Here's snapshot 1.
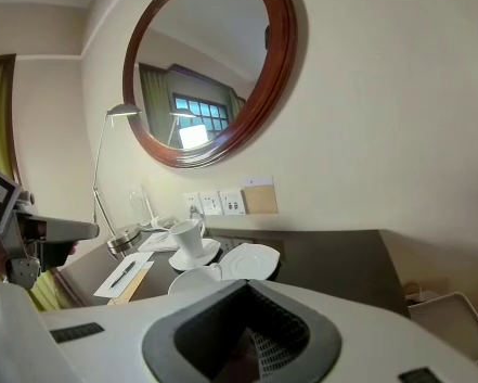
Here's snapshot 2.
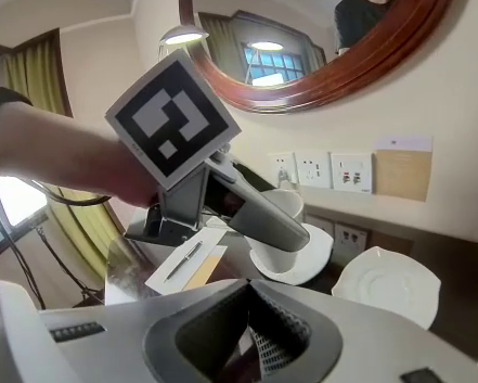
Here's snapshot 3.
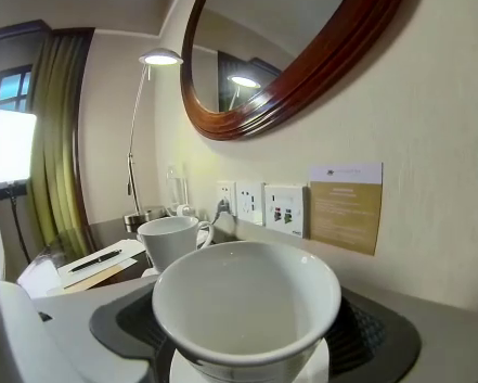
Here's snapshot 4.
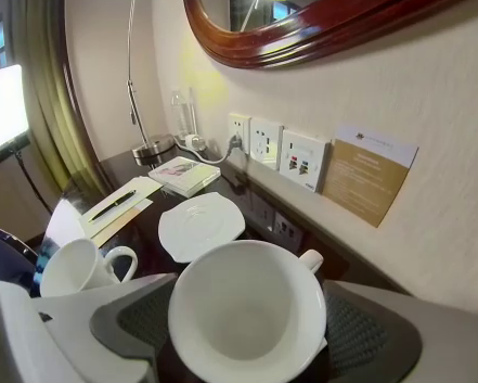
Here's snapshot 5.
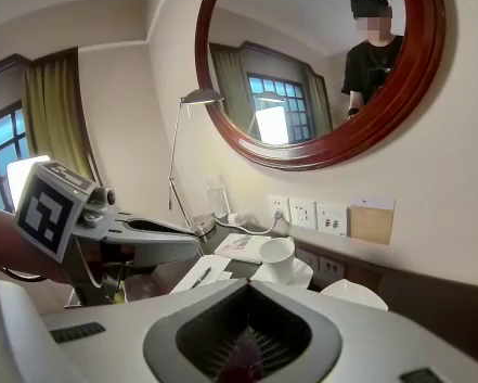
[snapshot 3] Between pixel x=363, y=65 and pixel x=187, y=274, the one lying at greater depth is pixel x=363, y=65.
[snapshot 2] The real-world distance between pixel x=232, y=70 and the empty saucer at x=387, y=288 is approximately 59.4 cm.
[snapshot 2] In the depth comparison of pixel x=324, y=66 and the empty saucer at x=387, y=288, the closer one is the empty saucer at x=387, y=288.
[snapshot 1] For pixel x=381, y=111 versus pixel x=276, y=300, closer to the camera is pixel x=276, y=300.
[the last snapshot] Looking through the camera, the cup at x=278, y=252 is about 37.8 cm away.
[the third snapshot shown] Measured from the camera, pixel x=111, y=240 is 41.6 cm away.
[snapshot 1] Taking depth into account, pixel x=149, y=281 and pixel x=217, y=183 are 36.6 cm apart.
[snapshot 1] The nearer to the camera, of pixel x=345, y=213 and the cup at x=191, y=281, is the cup at x=191, y=281.
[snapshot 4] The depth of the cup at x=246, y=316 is 8.6 cm.
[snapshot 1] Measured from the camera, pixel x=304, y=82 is 34.1 cm away.
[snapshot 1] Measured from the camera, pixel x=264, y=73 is 36.1 cm away.
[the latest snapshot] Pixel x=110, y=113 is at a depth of 97.9 cm.
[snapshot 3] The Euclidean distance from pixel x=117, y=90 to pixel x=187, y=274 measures 152.6 cm.
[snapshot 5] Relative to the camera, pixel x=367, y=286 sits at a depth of 27.0 cm.
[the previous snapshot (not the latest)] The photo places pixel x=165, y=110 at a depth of 109.9 cm.
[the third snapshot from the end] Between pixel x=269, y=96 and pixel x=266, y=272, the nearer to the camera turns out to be pixel x=266, y=272.
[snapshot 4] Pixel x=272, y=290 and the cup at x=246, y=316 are 2.4 cm apart.
